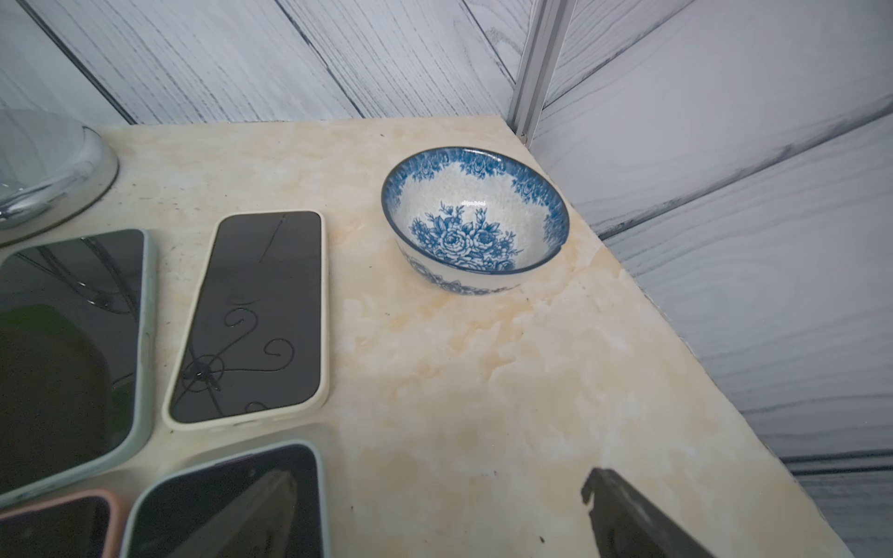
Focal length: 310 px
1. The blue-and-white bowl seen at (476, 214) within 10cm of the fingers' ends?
Nope
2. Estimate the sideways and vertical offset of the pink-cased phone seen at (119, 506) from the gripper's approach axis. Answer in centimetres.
The sideways and vertical offset from the gripper's axis to the pink-cased phone seen at (119, 506) is 13.1cm left and 4.0cm down.
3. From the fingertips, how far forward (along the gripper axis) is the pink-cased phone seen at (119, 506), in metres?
Ignoring sideways offset, the pink-cased phone seen at (119, 506) is ahead of the fingertips along the approach axis by 0.013m.
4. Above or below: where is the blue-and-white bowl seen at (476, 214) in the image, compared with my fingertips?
In the image, the blue-and-white bowl seen at (476, 214) is above the fingertips.
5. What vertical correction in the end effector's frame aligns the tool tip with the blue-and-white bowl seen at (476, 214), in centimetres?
The up/down offset of the blue-and-white bowl seen at (476, 214) from the tool axis, in the gripper's own frame, is 3.2cm up.
